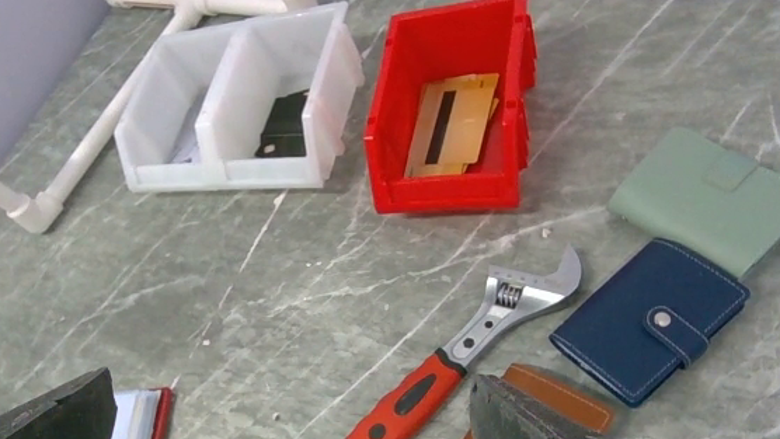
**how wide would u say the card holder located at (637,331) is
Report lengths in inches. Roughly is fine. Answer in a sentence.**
The span of the card holder located at (637,331) from edge to edge is 3 in.

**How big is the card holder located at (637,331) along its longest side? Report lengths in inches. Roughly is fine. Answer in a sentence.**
The length of the card holder located at (637,331) is about 4 in.

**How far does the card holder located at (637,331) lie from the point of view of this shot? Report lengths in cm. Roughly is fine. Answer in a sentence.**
From where the picture was taken, the card holder located at (637,331) is about 40 cm away.

